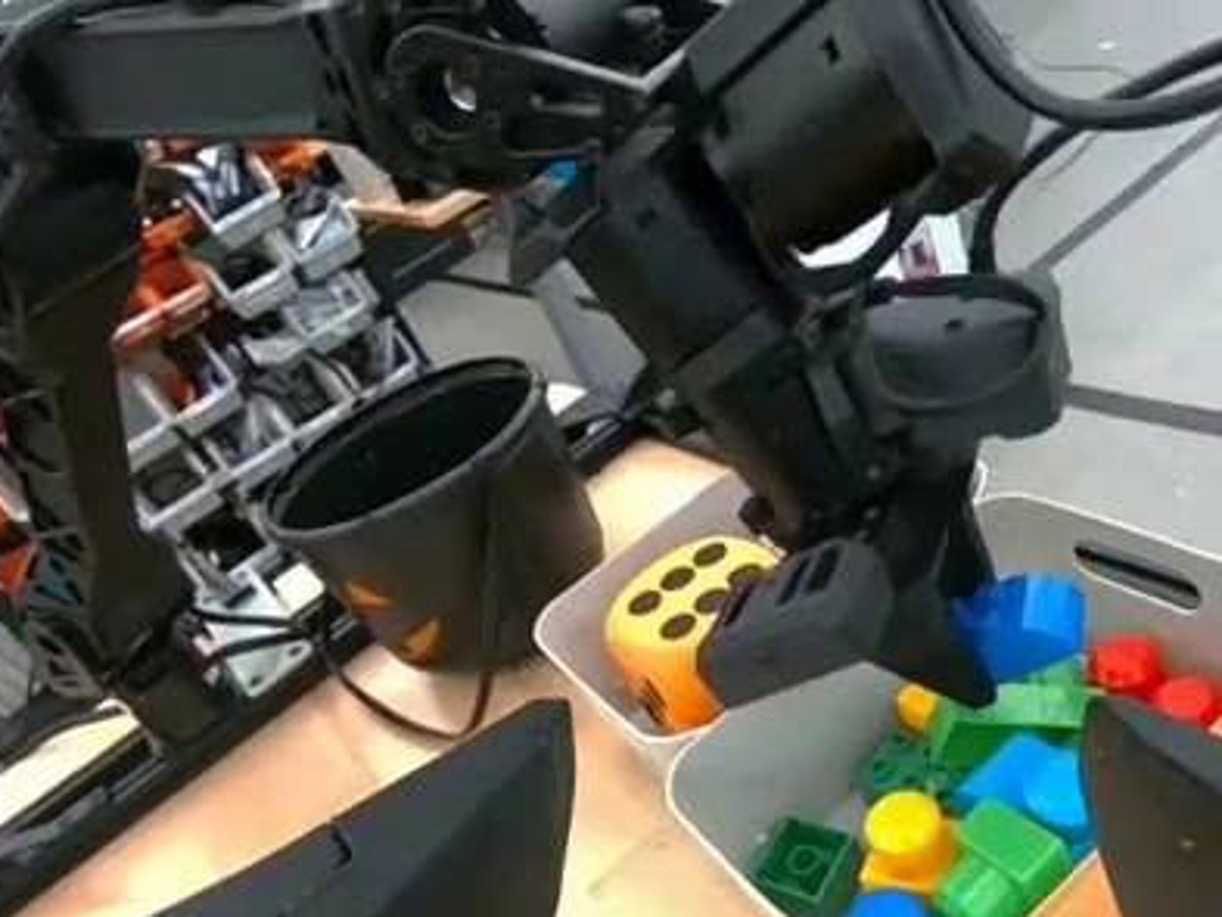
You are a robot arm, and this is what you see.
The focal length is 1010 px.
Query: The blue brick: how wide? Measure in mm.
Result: 41
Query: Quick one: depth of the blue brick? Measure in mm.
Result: 342
